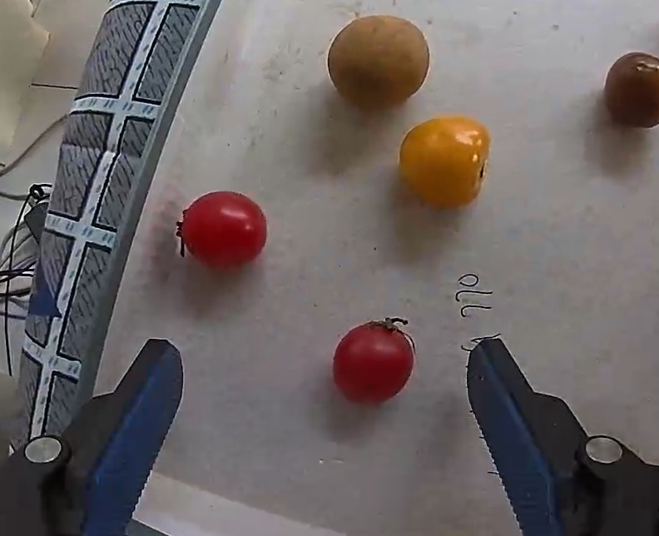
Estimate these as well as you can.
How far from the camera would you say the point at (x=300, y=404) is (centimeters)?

approximately 14.1 centimeters

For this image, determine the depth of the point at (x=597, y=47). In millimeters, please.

approximately 143 millimeters

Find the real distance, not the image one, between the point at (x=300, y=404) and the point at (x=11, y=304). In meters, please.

approximately 0.787 meters

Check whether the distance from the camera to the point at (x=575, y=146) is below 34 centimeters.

yep

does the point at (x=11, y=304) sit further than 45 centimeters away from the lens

yep

